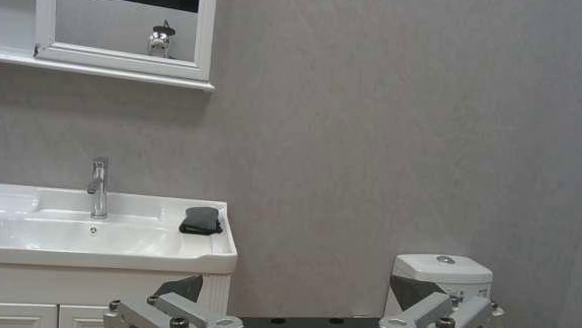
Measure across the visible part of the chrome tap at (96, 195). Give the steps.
True size ≈ 19.1 cm
Opposite edges: (96, 218), (98, 156)
Apparent size = √((98 − 96)² + (218 − 156)²) = 62 px
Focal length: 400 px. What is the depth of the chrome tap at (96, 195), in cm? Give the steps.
Distance from the camera = focal length × true size / apparent size = 400 × 19.1 / 62 = 123.2 cm
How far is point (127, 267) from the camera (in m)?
0.856
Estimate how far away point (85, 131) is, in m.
1.219
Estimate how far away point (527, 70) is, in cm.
145.1
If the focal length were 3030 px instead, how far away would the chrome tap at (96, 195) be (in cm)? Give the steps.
Distance from the camera = focal length × true size / apparent size = 3030 × 19.1 / 62 = 933.4 cm
